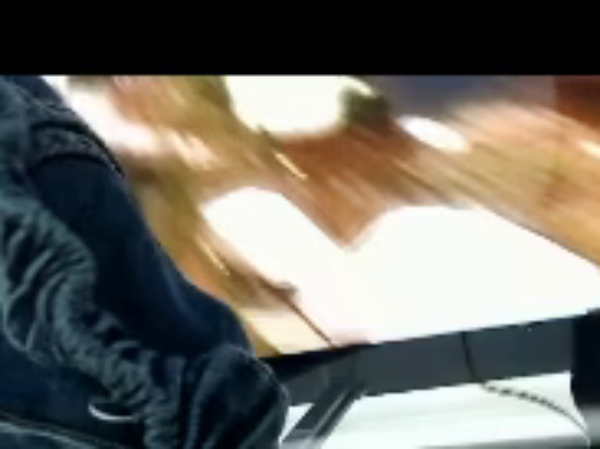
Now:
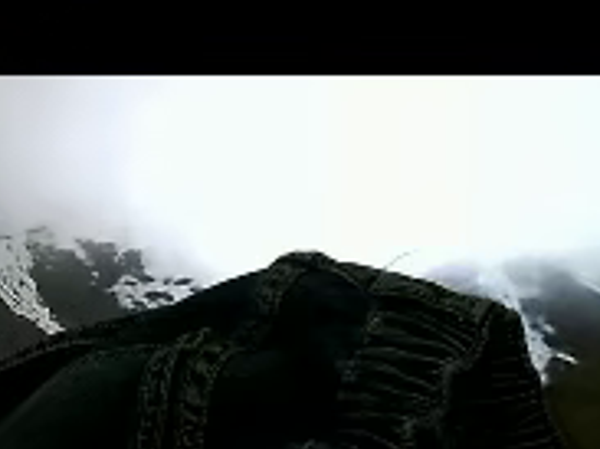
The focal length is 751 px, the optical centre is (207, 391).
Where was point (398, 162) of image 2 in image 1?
out of view
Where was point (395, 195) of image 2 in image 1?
out of view
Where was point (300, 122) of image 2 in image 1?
out of view
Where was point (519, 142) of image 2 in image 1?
out of view
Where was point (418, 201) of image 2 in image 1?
out of view
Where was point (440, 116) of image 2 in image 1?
out of view
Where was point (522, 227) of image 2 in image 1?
out of view
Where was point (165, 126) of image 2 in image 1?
out of view
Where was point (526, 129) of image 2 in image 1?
out of view
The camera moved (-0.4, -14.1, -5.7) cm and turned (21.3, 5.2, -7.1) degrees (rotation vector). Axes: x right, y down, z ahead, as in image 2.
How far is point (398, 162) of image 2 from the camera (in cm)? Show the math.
Match in image 1: out of view, so can't triangulate
Estimated depth ≈ 34.7 cm
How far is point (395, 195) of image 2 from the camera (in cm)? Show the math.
Match in image 1: out of view, so can't triangulate
Estimated depth ≈ 34.7 cm
